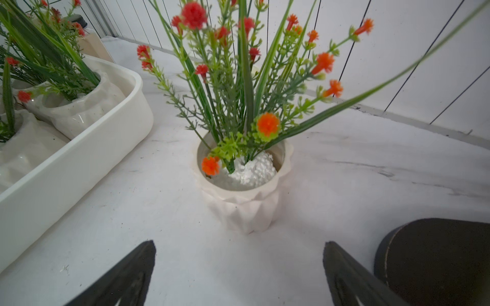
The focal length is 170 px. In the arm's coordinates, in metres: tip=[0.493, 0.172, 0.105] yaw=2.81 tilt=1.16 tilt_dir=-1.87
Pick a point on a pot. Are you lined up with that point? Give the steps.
Pot: at (245, 211)
Spot straight below the gripper: (244, 272)
Error right in the image ≈ 0.004 m
Error up in the image ≈ 0.029 m
Image right, in the arm's axes = (cos(yaw), sin(yaw)) = (cos(2.81), sin(2.81)) = (-0.946, 0.326)
Image up, in the arm's axes = (-sin(yaw), cos(yaw)) = (-0.326, -0.946)
Move = error right · image right + error up · image up = 0.004 · (-0.946, 0.326) + 0.029 · (-0.326, -0.946) = (-0.013, -0.026) m
Goal = tip + move = (0.493, 0.172) + (-0.013, -0.026) = (0.480, 0.146) m
Distance to move = √((-0.013)² + (-0.026)²) = 0.029 m
Lined up (within 0.02 m)? 0.029 ≥ 0.02, so no
